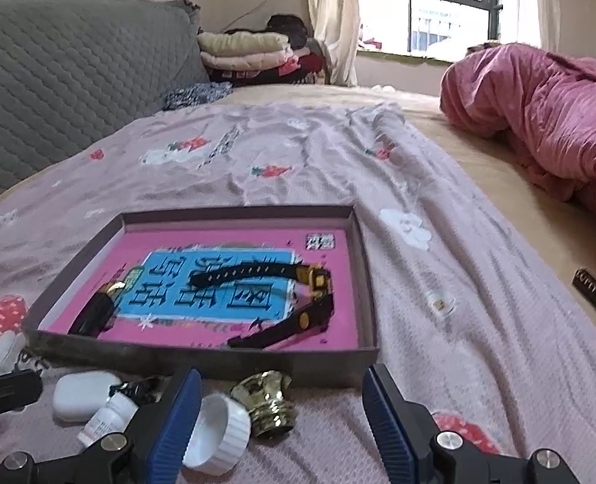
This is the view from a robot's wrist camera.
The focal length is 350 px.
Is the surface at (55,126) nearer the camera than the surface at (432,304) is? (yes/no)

No

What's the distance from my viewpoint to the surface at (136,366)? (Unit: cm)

Roughly 23.4 cm

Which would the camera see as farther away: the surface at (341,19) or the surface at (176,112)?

The surface at (341,19)

